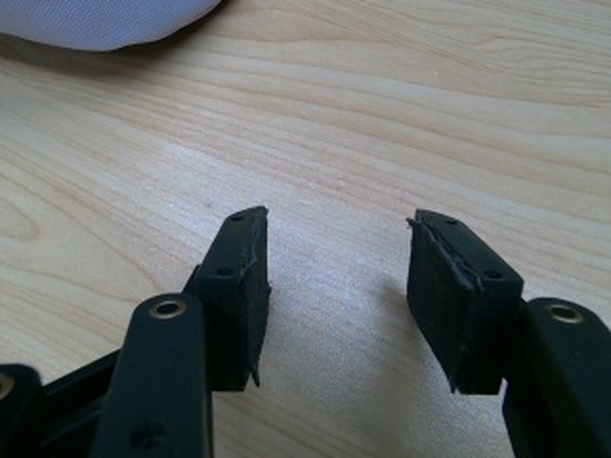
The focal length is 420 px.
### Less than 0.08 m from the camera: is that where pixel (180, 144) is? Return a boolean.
false

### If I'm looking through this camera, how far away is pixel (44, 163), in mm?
133 mm

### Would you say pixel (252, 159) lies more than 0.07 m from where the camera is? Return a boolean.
true

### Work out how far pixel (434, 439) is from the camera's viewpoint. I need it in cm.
9.4 cm

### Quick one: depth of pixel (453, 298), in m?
0.075 m

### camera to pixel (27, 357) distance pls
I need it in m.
0.101 m

